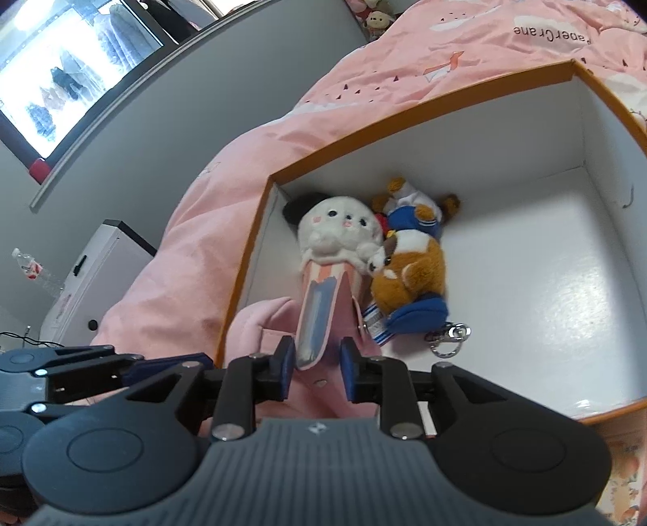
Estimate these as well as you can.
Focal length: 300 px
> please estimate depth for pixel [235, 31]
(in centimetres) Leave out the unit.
111.9
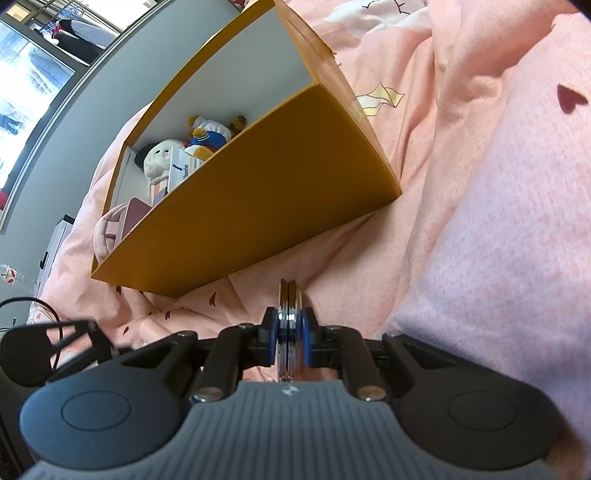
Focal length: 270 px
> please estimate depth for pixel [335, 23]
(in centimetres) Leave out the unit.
25.8
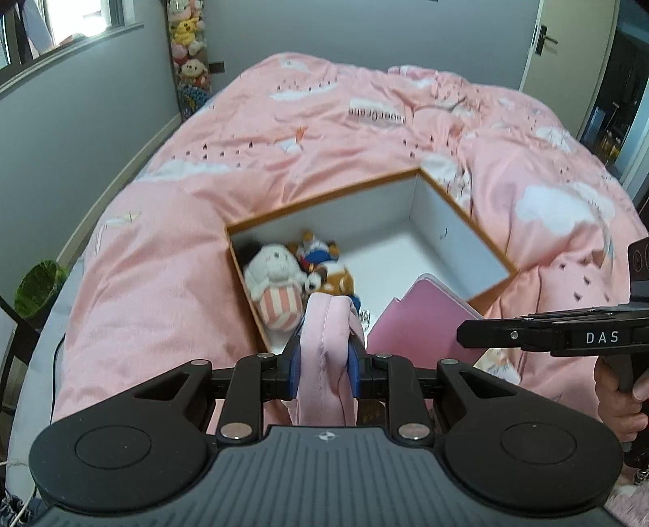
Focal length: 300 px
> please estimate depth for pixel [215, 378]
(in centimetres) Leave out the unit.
8.7
